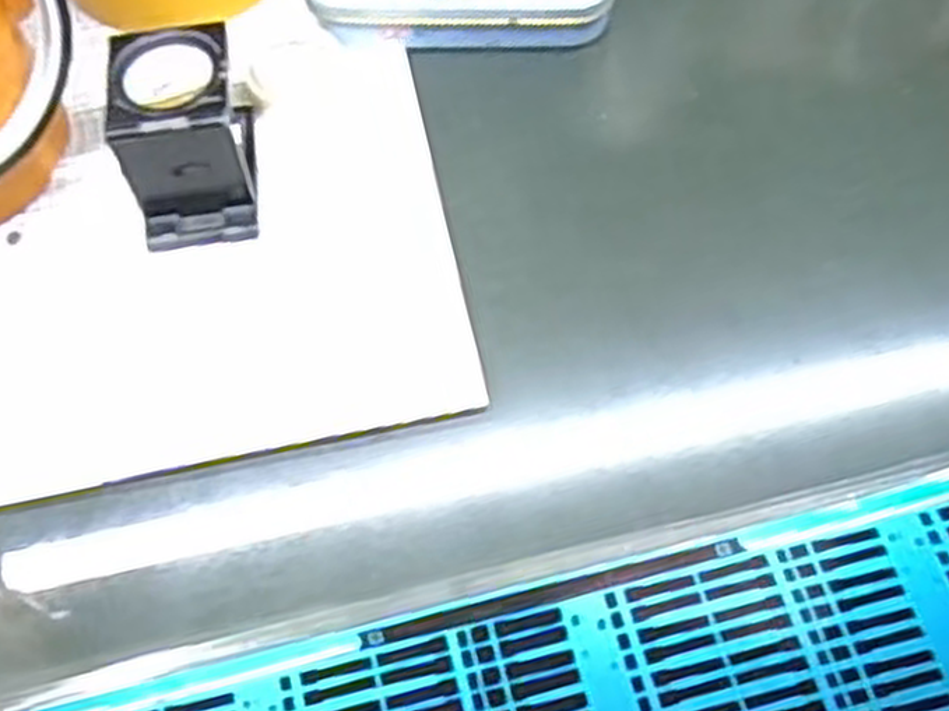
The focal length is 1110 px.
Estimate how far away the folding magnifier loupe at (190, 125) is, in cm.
35.9
